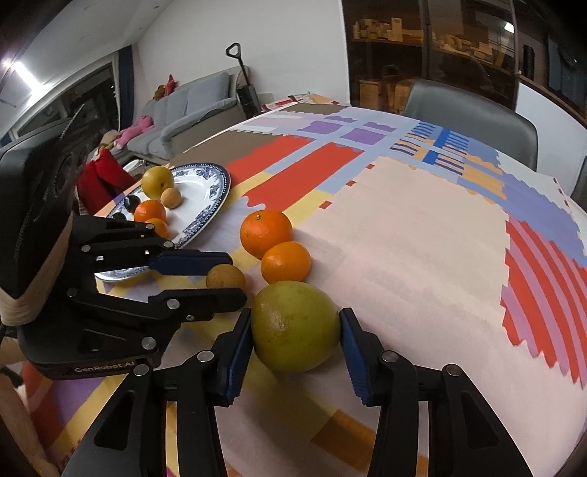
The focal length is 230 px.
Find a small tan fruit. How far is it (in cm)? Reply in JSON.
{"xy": [225, 275], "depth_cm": 13.9}
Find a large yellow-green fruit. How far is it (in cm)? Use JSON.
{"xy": [294, 318], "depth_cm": 9.4}
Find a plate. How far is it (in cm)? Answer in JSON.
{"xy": [202, 184], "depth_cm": 26.9}
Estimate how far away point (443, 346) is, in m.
0.115
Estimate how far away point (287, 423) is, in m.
0.101
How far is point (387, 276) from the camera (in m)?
0.157
